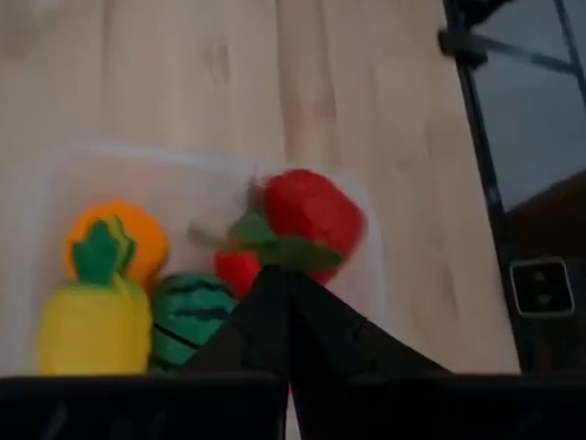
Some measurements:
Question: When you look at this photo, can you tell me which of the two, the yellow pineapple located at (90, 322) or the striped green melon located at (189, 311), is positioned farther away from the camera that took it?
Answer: the striped green melon

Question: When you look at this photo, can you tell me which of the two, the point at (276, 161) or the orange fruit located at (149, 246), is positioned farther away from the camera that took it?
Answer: the point at (276, 161)

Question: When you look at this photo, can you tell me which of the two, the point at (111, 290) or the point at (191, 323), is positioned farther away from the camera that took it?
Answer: the point at (191, 323)

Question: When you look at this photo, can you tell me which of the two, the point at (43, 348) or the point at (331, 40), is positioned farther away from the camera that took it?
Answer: the point at (331, 40)

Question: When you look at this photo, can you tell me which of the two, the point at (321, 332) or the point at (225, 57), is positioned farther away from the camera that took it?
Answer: the point at (225, 57)

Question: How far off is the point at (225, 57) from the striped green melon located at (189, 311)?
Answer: about 228mm

